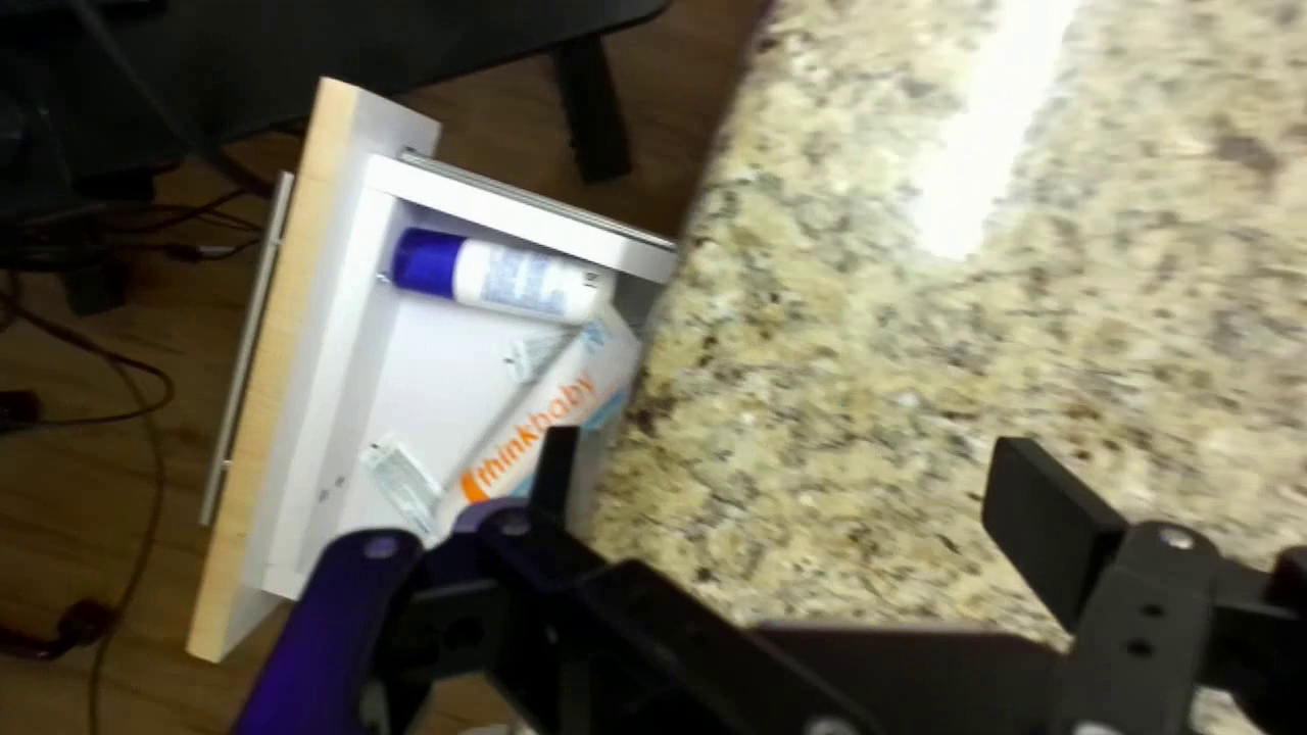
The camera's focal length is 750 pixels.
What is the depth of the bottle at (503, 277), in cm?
39.9
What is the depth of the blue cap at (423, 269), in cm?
40.6
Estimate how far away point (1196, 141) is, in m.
0.288
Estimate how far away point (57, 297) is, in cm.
120.4
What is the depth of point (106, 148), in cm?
42.1
